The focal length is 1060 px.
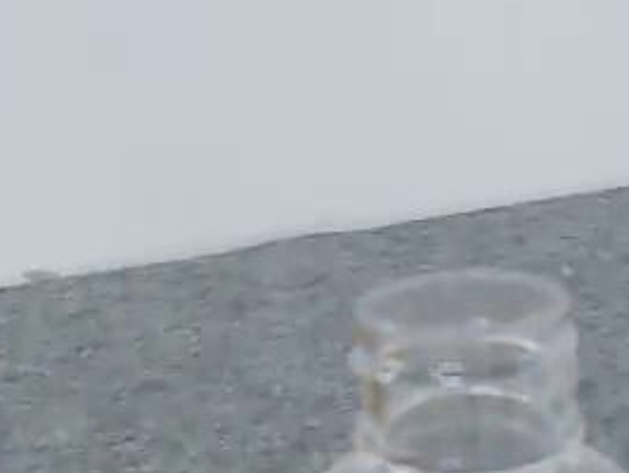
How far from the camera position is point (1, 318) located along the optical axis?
0.498 m

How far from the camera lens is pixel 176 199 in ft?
1.704

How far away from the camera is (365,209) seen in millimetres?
538

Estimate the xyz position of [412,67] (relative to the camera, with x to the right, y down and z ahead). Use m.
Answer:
(0.046, -0.079, 0.509)

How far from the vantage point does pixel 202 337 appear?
18.47 inches

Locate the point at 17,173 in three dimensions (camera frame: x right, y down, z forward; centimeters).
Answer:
(-12.8, -2.6, 50.3)

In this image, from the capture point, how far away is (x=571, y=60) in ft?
1.705

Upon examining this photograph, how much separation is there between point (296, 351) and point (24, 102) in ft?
0.518

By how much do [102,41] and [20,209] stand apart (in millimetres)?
88

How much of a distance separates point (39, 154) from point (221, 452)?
174 mm

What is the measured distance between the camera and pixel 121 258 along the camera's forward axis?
1.734ft

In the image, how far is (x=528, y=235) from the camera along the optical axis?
518 millimetres

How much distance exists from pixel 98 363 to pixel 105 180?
9.3 centimetres

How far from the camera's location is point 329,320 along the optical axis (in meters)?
0.469

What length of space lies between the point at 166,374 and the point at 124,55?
140 millimetres

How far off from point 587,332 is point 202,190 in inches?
7.63

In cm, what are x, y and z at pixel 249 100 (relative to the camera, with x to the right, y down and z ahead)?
(-2.8, -6.1, 50.3)

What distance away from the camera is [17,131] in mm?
494
